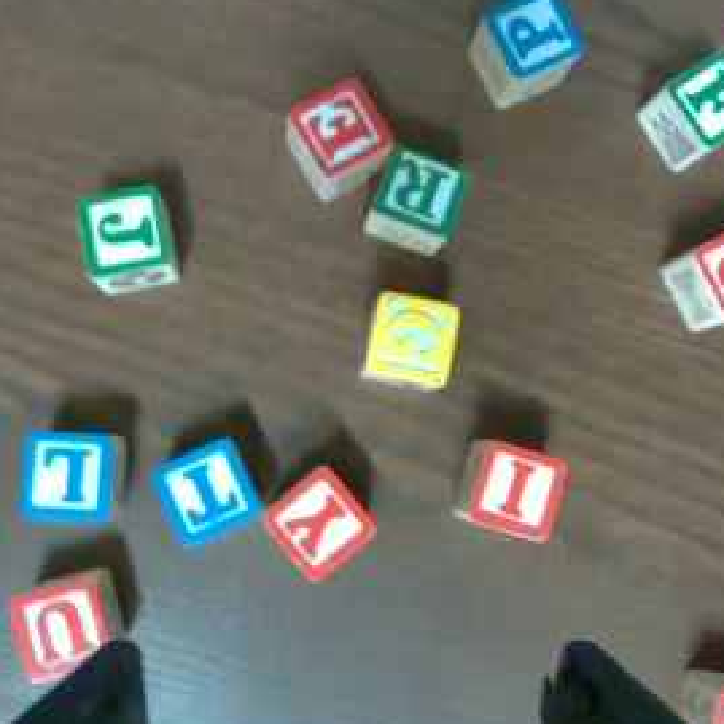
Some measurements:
1. How broad is the yellow block at pixel [415, 332] in cm?
2.9 centimetres
